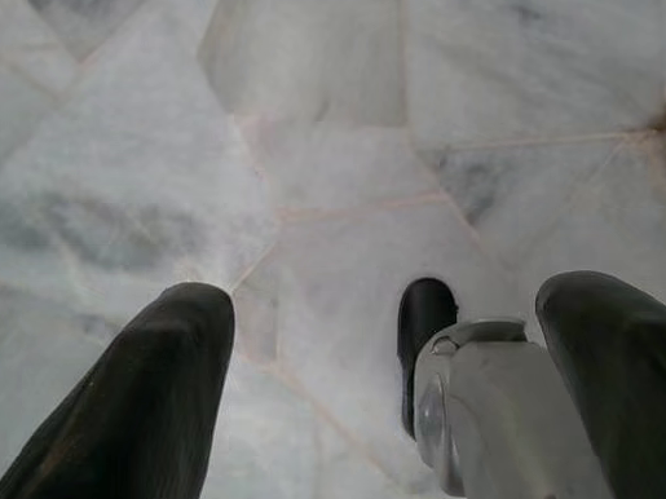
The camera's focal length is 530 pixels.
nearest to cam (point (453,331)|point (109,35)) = point (453,331)
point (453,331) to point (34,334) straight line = 0.57 meters
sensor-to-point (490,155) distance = 0.63 meters
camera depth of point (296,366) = 0.63 meters
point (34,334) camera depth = 0.67 meters
